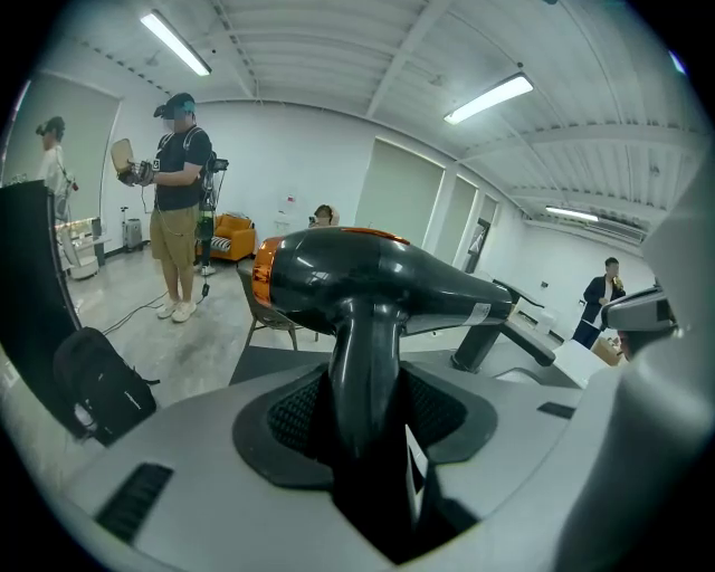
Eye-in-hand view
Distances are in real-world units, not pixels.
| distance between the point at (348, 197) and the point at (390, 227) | 0.94 m |
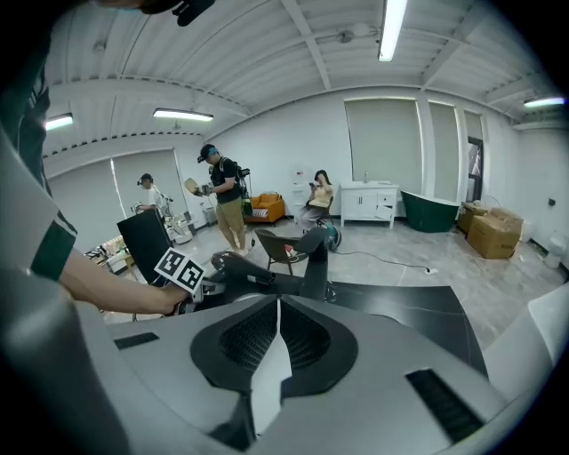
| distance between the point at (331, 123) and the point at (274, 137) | 1.26 m |
